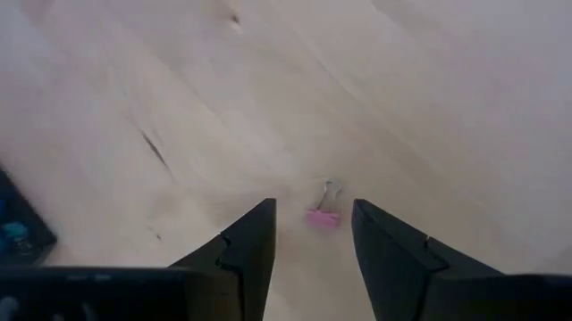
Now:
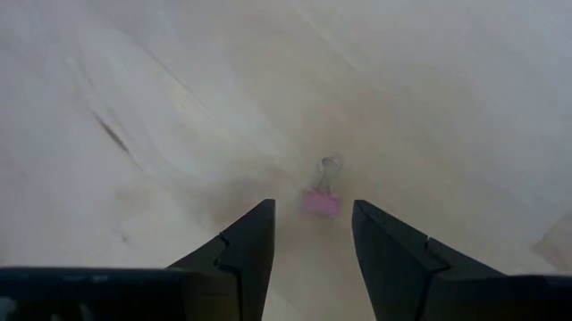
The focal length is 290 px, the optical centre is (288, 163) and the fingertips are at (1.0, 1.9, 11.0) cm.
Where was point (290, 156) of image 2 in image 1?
[298, 175]
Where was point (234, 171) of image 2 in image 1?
[250, 185]
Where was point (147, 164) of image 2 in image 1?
[178, 174]
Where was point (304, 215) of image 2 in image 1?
[308, 229]
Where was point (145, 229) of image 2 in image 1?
[174, 230]
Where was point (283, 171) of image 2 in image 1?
[292, 188]
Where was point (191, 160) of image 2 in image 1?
[215, 173]
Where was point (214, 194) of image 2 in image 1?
[232, 204]
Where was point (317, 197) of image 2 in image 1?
[320, 215]
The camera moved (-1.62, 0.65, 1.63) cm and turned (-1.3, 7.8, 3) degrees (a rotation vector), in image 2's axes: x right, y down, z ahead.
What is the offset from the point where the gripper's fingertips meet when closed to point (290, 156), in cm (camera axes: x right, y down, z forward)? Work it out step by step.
In image 1: (298, 175)
Lens distortion: small
Corrected for the turn = (298, 175) rotated by (1.3, -7.8, -3) degrees = (259, 169)
Parallax in x = 259 - 290 = -31 px
Pixels from centre = 259 - 288 = -29 px
Depth = (focal length * move right - pixels from centre * move ahead) / parallax = (290 * (-1.62) - (-29) * 1.63) / (-31) = (-469.8 - (-47.27)) / (-31) = -422.53 / (-31) = 13.6 cm
Right of the camera = (x - centre x) * depth / focal length = (290 - 288) * 13.6 / 290 = 0.1 cm
Down from the camera = (y - centre y) * depth / focal length = (156 - 163) * 13.6 / 290 = -0.3 cm
Offset = (right, down, depth) - fingertips = (0.1, -0.3, 13.6) - (1.0, 1.9, 11.0) = (-0.9, -2.2, 2.6) cm
If I closed now, would that point be between the fingertips? no
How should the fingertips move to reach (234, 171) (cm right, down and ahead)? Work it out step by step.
In image 1: (250, 185)
Lens distortion: small
Corrected for the turn = (250, 185) rotated by (1.3, -7.8, -3) degrees = (210, 182)
Parallax in x = 210 - 234 = -24 px
Pixels from centre = 210 - 288 = -78 px
Depth = (focal length * move right - pixels from centre * move ahead) / parallax = (290 * (-1.62) - (-78) * 1.63) / (-24) = (-469.8 - (-127.14)) / (-24) = -342.66 / (-24) = 14.3 cm
Right of the camera = (x - centre x) * depth / focal length = (234 - 288) * 14.3 / 290 = -2.7 cm
Down from the camera = (y - centre y) * depth / focal length = (171 - 163) * 14.3 / 290 = 0.4 cm
Offset = (right, down, depth) - fingertips = (-2.7, 0.4, 14.3) - (1.0, 1.9, 11.0) = (-3.7, -1.5, 3.3) cm
If I closed now, would that point be between the fingertips? no
